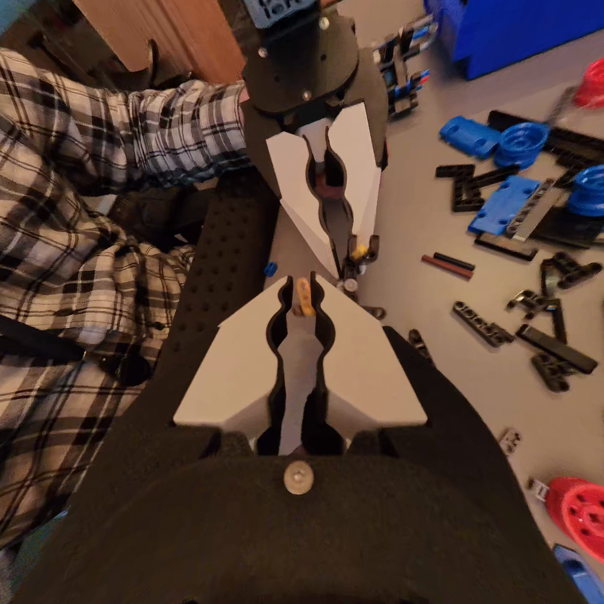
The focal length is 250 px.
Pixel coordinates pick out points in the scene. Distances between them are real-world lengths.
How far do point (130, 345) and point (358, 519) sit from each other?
29.1cm

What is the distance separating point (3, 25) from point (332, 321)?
260.2 centimetres

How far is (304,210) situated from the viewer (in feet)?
0.529

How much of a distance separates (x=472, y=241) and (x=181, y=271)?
36.3 centimetres

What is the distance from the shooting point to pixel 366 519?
0.044m

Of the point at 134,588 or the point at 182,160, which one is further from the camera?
the point at 182,160

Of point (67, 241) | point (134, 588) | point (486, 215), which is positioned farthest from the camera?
point (67, 241)

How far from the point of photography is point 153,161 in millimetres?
326

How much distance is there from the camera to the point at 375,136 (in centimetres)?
15.3

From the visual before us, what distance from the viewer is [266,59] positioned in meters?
0.161

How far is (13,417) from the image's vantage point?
7.47 inches

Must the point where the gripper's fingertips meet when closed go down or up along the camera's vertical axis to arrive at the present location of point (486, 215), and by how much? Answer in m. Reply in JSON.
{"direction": "up", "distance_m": 0.054}

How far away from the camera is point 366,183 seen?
15.4 centimetres

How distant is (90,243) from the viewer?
268 mm

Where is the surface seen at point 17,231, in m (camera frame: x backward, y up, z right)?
(-0.213, 0.059, -0.239)

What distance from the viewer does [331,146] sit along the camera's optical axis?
0.520ft

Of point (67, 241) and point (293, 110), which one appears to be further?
point (67, 241)

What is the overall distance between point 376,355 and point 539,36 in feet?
1.209

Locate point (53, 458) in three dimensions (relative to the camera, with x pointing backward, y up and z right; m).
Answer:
(-0.218, -0.135, -0.214)

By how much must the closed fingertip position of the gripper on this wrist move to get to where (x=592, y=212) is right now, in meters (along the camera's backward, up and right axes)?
(-0.019, 0.046, 0.196)

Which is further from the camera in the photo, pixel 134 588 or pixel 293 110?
pixel 293 110

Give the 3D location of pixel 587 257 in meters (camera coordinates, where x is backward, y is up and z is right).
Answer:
(-0.173, 0.031, 0.195)

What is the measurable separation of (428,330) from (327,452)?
4.64 inches

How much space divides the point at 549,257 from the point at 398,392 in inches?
7.69

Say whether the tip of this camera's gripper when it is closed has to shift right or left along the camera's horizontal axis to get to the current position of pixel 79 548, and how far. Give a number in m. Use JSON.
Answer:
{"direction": "left", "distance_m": 0.039}

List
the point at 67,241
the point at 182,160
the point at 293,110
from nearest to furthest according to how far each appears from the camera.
1. the point at 293,110
2. the point at 67,241
3. the point at 182,160

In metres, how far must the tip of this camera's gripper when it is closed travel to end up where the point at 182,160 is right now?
0.276
